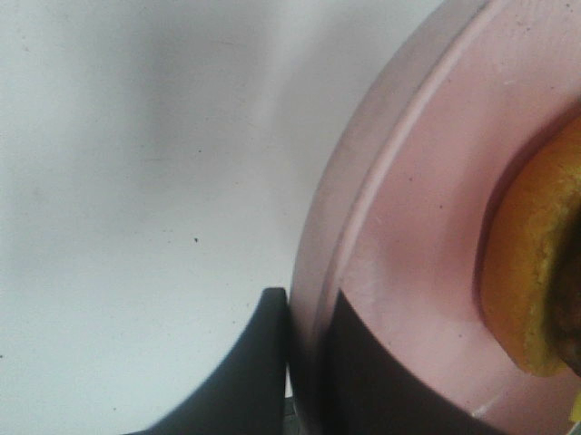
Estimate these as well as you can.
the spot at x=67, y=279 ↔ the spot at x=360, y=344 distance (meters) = 0.126
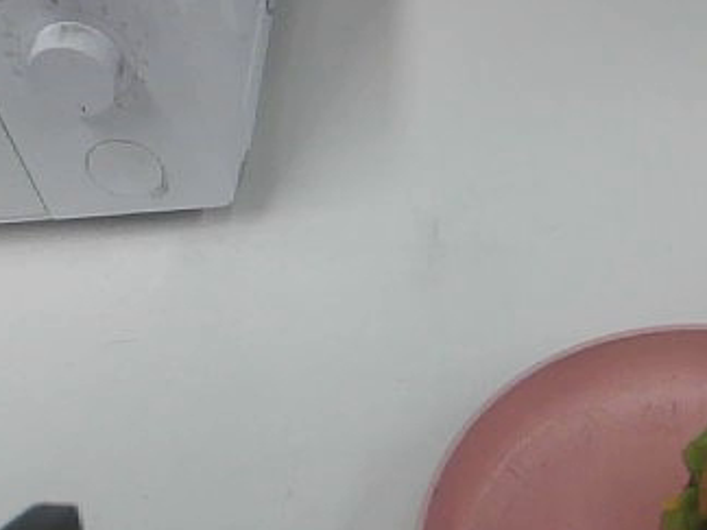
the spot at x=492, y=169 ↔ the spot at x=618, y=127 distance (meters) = 0.068
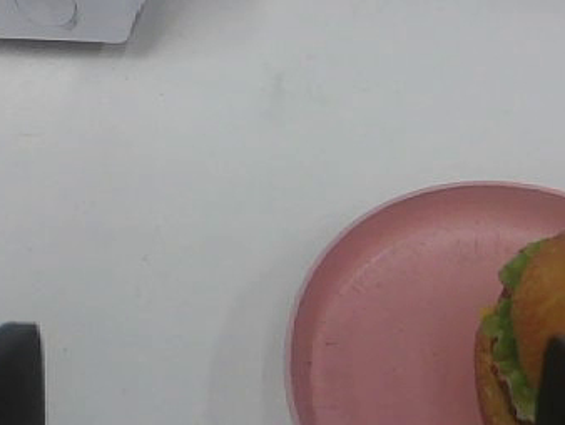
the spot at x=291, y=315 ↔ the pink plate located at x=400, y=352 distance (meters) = 0.053
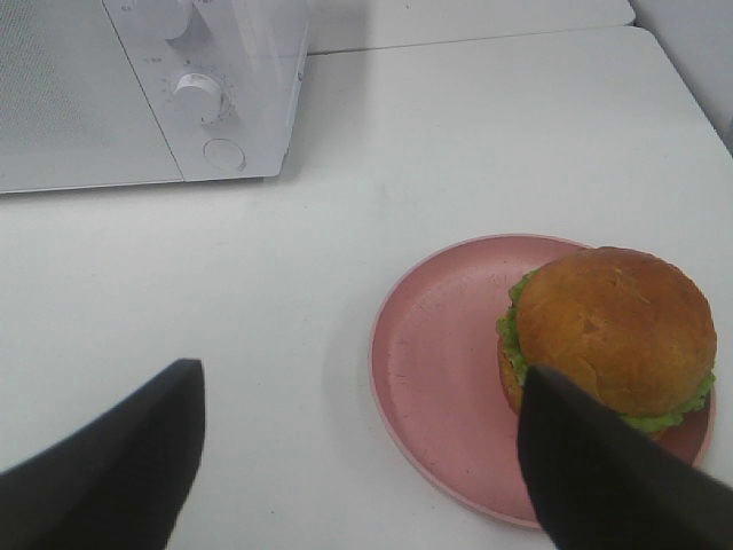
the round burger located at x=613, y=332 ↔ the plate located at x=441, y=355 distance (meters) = 0.135
